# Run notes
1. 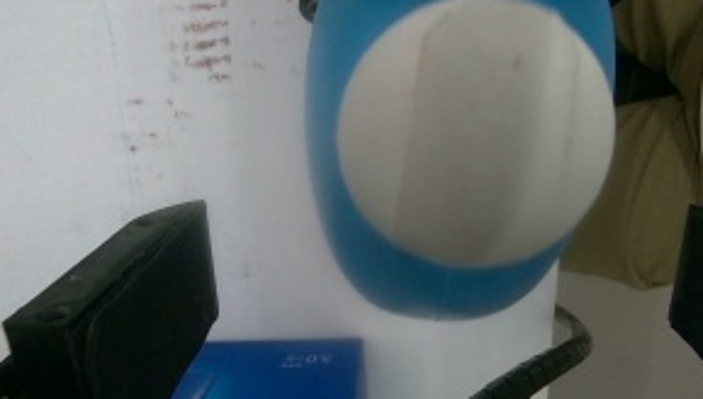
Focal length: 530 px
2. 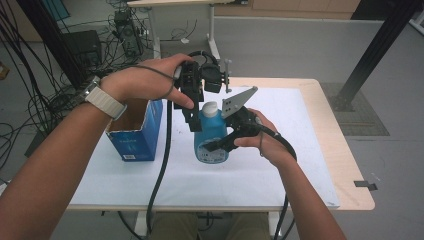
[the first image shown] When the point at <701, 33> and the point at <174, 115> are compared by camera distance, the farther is the point at <701, 33>.
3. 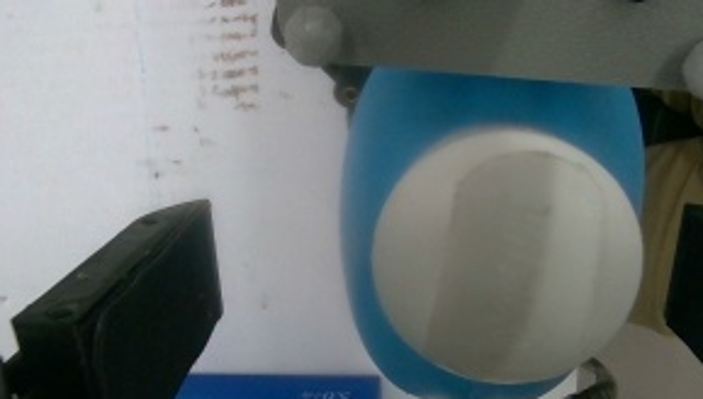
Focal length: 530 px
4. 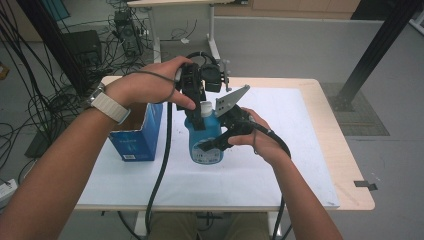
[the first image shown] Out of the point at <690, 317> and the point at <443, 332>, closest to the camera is the point at <690, 317>.
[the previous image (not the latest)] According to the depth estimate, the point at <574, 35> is 7 cm from the camera.
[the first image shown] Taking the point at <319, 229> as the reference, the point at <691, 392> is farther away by 67 cm.
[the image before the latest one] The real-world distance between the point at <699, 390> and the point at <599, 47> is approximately 121 cm.
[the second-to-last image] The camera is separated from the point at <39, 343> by 6 cm.
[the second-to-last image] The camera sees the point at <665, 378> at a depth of 100 cm.
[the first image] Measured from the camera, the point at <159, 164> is 37 cm away.
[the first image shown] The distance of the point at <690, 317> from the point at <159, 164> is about 34 cm.
